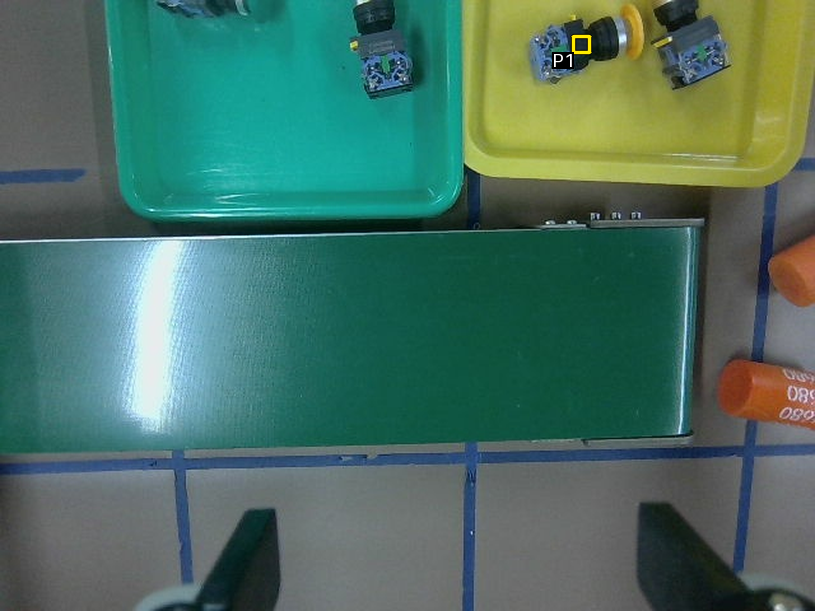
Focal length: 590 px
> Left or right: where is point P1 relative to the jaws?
right
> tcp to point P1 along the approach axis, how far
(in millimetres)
285 millimeters
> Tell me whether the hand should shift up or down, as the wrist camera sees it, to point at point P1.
up
